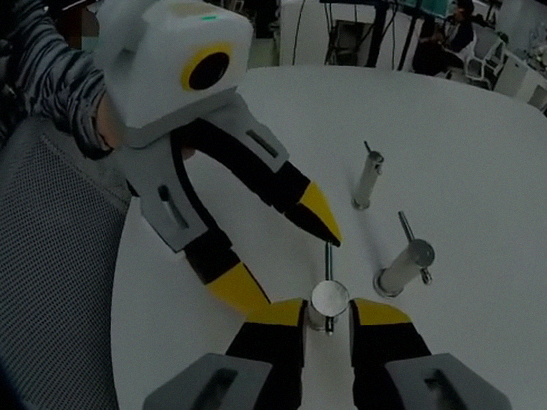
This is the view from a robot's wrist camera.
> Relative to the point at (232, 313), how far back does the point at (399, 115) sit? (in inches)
about 5.4in
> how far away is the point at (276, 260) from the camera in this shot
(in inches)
about 7.5in
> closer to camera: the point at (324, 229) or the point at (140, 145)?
the point at (140, 145)
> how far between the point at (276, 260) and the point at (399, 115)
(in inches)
about 11.3in
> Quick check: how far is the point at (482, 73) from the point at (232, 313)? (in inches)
about 103.4in
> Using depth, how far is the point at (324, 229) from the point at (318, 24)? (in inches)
about 74.6in
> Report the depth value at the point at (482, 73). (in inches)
about 51.3in
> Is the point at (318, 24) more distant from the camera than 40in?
yep
